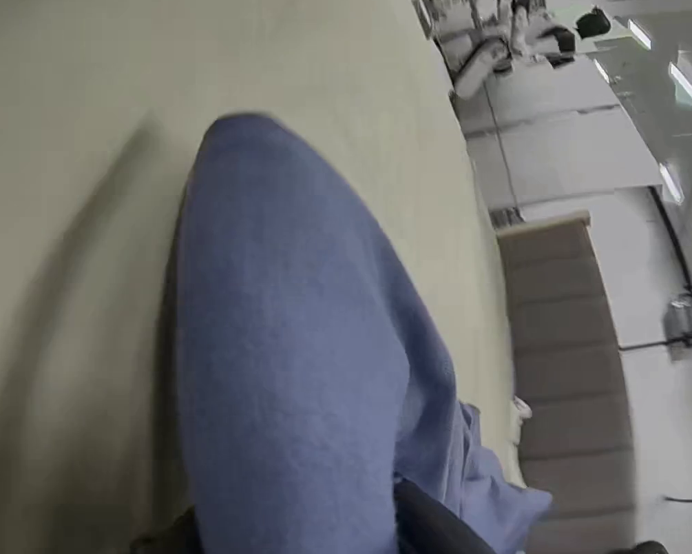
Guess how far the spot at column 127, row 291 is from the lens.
About 8.5 cm.
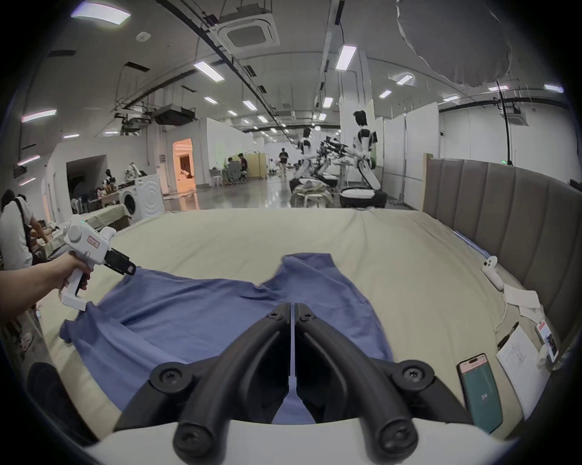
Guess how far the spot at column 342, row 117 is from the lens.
About 494.6 cm.
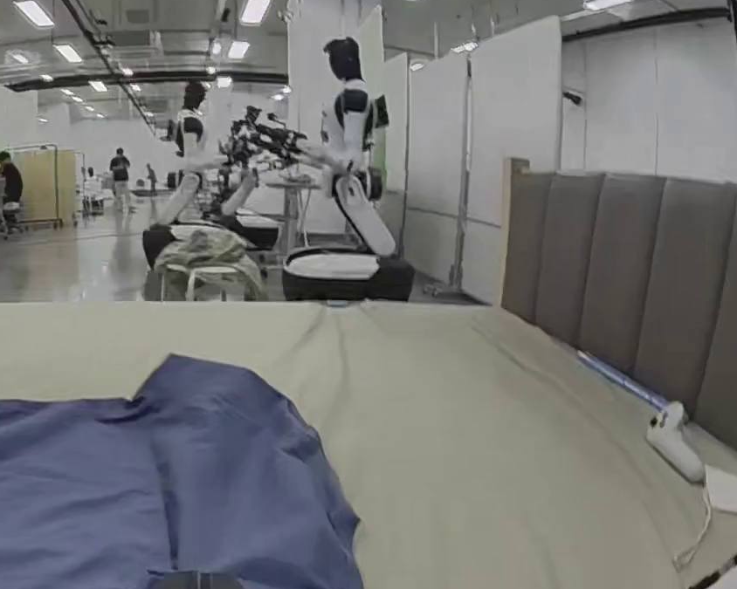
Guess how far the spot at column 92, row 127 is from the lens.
About 680.4 cm.
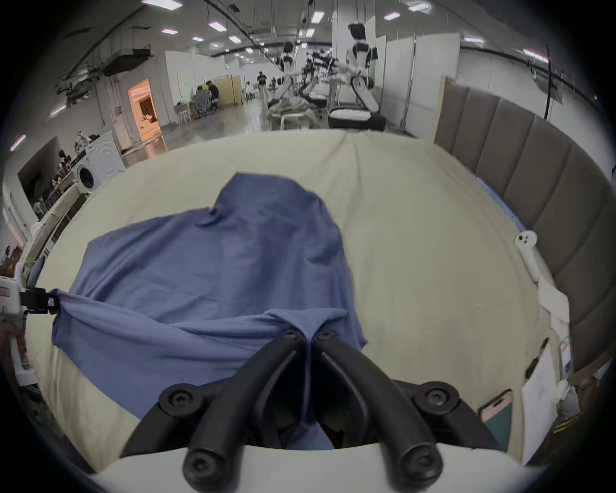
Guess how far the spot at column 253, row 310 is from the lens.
About 18.3 cm.
